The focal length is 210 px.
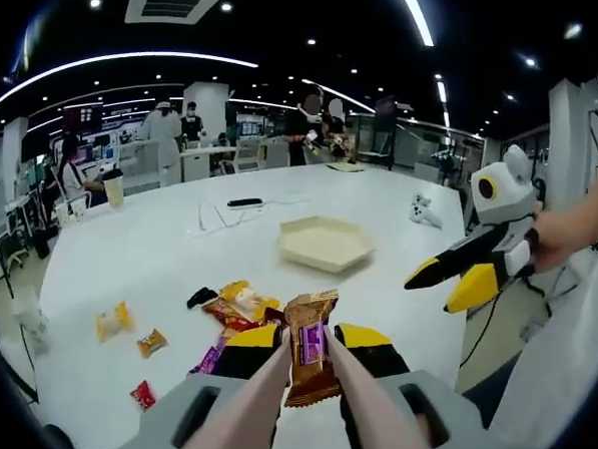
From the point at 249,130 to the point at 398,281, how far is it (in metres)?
5.52

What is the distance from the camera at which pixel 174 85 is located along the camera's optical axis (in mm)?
4069

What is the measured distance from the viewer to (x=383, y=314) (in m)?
0.29

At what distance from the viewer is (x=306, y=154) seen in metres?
1.70

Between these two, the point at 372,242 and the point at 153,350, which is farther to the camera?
the point at 372,242

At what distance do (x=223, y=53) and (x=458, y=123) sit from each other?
5.98m

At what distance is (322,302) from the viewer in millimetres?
114

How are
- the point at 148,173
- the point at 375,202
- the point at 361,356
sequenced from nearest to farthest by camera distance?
1. the point at 361,356
2. the point at 375,202
3. the point at 148,173

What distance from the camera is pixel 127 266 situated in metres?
0.33

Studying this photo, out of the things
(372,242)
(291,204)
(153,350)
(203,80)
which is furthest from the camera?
(203,80)

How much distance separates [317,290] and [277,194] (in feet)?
1.80

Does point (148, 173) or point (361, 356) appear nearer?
point (361, 356)

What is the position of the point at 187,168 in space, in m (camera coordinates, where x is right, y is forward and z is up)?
(-1.470, 2.459, 0.733)

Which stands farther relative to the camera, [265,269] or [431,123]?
[431,123]

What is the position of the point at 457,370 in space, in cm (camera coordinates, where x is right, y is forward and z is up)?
(21.1, 17.2, -19.6)

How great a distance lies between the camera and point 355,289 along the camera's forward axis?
34.4 cm

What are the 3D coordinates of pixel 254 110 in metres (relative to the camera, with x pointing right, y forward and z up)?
(-1.192, 5.007, 3.035)

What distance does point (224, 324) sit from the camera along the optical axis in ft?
0.81

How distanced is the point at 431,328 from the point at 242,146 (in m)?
3.10

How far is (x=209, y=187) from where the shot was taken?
878 millimetres

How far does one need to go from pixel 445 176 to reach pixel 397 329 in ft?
17.61

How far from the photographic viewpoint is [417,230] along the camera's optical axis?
602 mm

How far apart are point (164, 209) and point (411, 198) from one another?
108.5 cm
